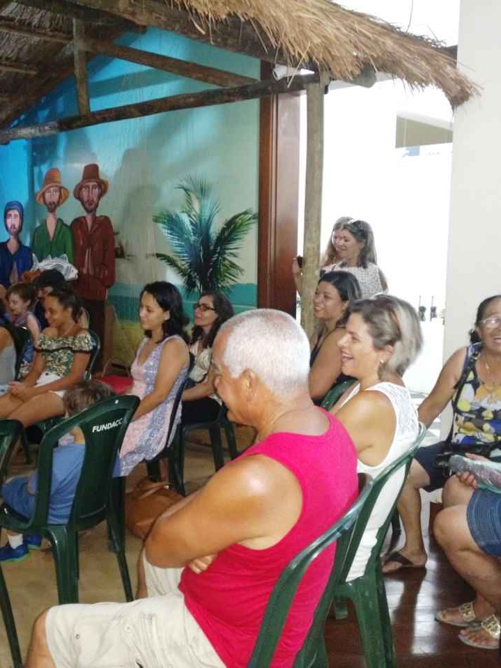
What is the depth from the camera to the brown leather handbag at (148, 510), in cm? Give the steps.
Opposite edges: (170, 485), (127, 529)
Real size across the line of sight ≈ 28.6 cm
Size in pixels = √((170 - 127)² + (529 - 485)²) = 62 px
Focal length ≈ 730 px
Distance = focal length · real size / size in pixels = 730 · 28.6 / 62 = 336.7 cm
